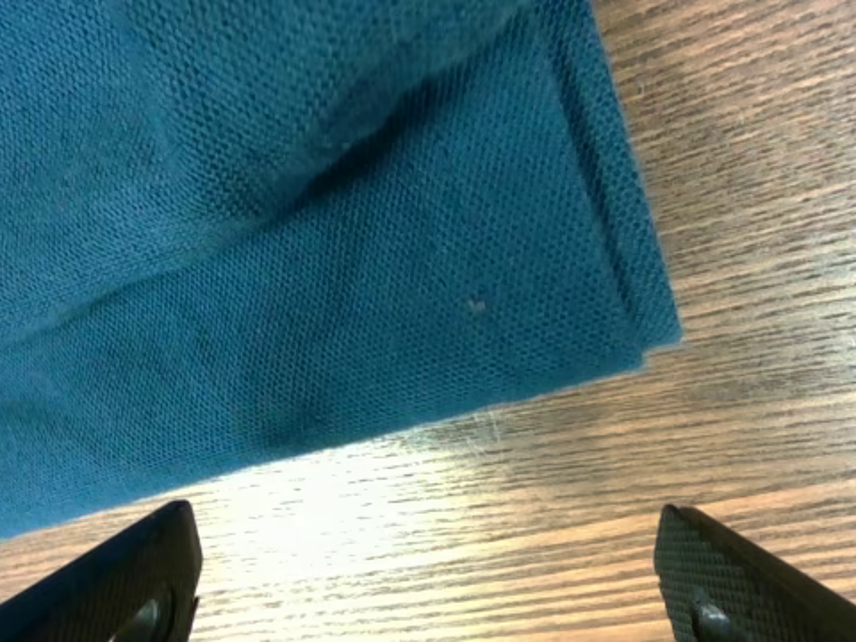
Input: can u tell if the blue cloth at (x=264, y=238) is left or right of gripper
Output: left
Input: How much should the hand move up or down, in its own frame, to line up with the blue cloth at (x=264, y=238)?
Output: up: 1.7 inches
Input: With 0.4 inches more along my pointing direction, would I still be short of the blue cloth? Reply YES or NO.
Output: YES
